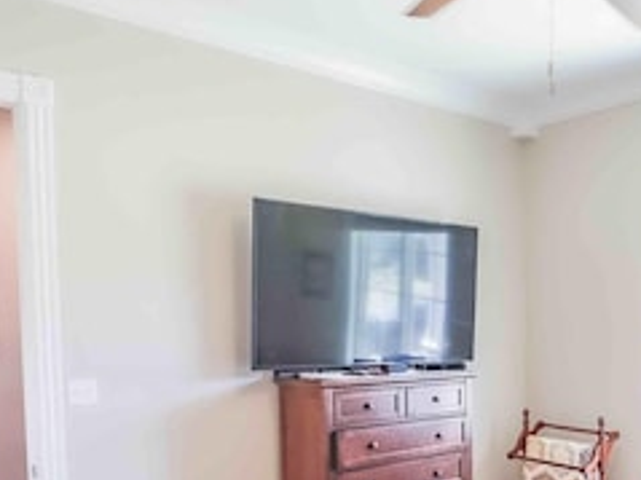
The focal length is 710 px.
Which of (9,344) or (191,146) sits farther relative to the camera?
(9,344)

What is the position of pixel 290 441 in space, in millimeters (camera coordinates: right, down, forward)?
(-124, 960, 3387)

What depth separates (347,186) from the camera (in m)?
3.83

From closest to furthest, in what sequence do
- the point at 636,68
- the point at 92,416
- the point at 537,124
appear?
the point at 92,416
the point at 636,68
the point at 537,124

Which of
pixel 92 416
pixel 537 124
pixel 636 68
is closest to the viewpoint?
pixel 92 416

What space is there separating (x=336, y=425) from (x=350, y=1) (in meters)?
1.80

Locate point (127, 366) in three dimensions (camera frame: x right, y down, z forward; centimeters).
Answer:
(-76, 55, 320)

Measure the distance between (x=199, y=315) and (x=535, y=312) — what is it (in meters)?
2.08

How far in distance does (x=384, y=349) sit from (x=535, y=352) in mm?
1261

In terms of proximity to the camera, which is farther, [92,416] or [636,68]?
[636,68]

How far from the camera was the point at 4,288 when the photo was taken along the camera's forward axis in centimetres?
462

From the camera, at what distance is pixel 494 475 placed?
165 inches

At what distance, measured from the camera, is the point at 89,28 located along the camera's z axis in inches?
130

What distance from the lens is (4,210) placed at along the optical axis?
185 inches

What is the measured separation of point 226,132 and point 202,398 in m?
1.20

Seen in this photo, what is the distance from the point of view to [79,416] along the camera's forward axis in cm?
308

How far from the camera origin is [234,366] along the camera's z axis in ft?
11.3

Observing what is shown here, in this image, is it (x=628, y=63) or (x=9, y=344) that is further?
(x=9, y=344)

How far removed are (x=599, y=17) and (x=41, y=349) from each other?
8.73 ft

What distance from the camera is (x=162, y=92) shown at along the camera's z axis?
134 inches

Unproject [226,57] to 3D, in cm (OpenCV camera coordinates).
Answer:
(-36, -78, 357)

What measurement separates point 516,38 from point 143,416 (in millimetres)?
2397
